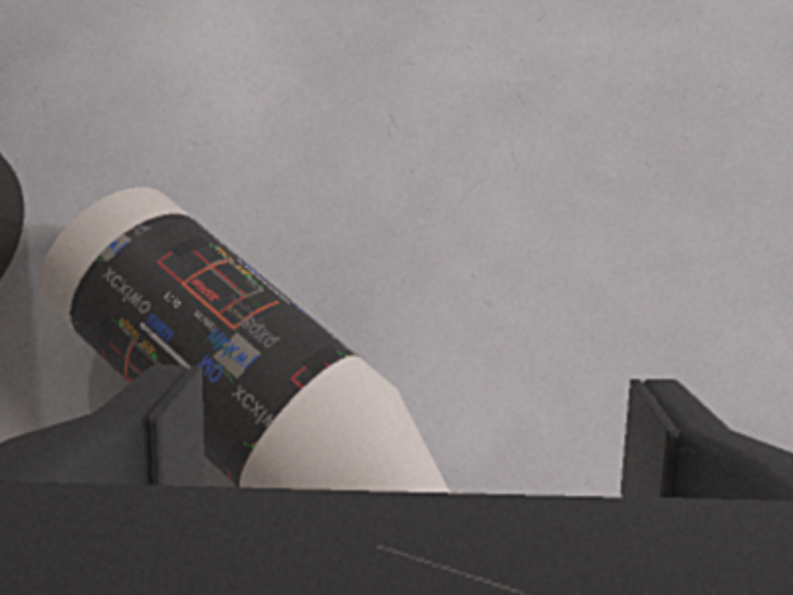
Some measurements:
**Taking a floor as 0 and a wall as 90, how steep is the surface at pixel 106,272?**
around 17°

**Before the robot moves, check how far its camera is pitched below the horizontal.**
around 67°

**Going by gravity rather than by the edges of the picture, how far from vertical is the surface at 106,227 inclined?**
around 85°

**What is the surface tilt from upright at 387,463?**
around 62°

